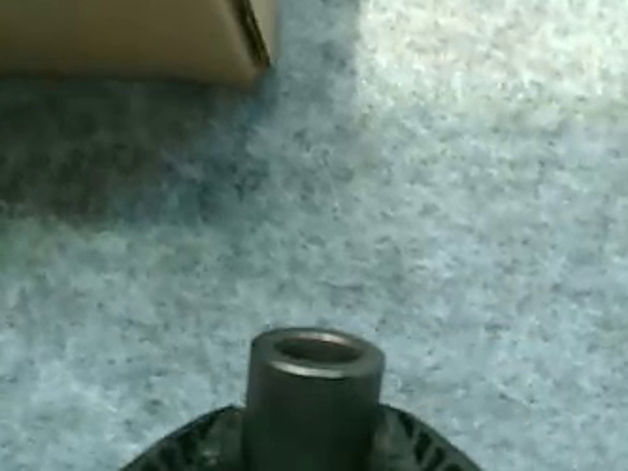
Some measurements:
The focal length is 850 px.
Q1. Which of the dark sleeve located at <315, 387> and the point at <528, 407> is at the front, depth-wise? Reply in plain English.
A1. The dark sleeve located at <315, 387> is closest.

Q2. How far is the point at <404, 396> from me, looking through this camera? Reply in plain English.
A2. Estimated at 0.144m.

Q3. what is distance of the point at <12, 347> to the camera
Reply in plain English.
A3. It's about 0.151m away.

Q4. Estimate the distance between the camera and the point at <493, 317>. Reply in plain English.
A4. That's 0.145m.

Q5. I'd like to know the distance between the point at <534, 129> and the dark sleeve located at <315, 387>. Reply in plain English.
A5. Roughly 0.068m.

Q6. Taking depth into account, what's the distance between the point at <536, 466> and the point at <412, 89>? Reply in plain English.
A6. I get 0.069m.

